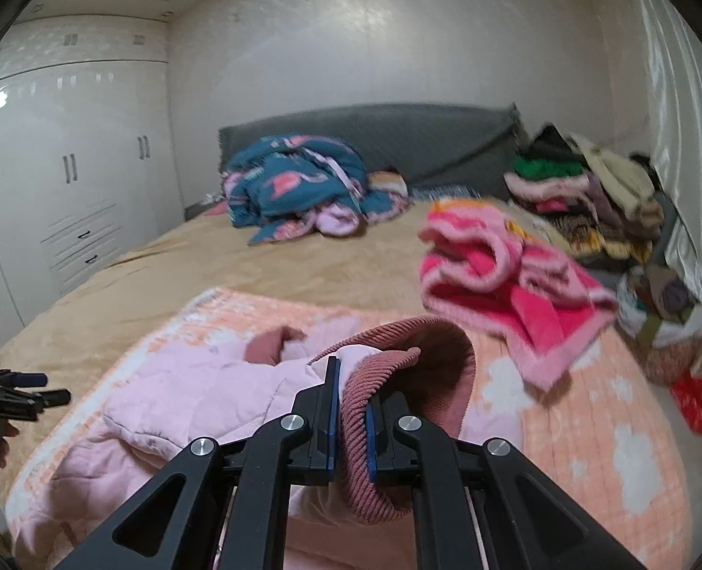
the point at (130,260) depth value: 106.0 cm.
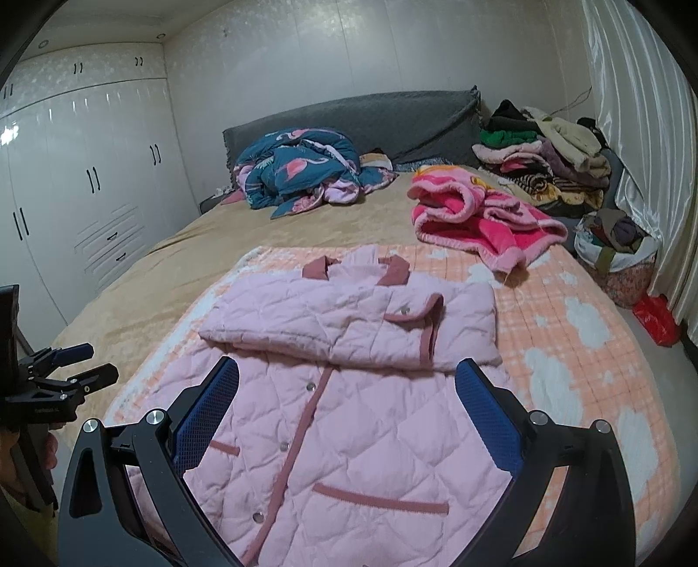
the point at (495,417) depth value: 7.2 cm.
